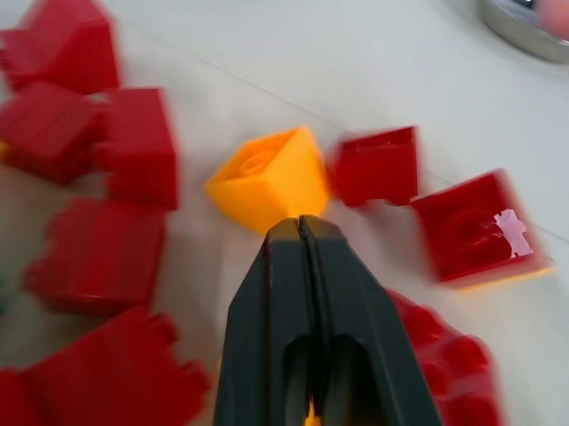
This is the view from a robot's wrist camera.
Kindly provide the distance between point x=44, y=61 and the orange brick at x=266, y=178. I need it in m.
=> 0.098
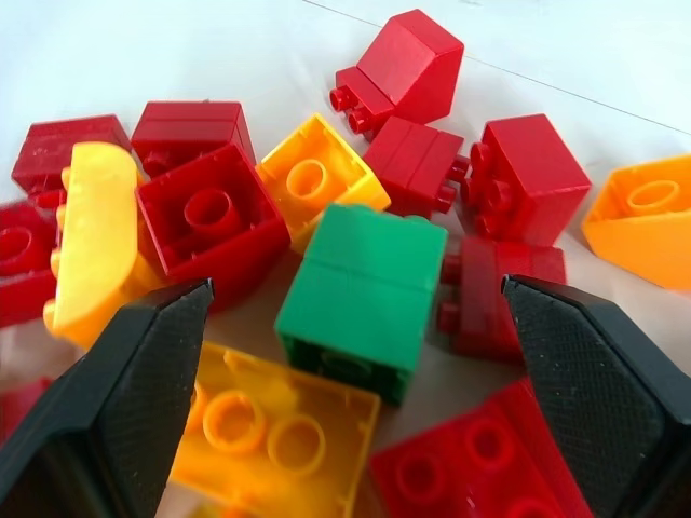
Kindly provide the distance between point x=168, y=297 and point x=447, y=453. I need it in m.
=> 0.068
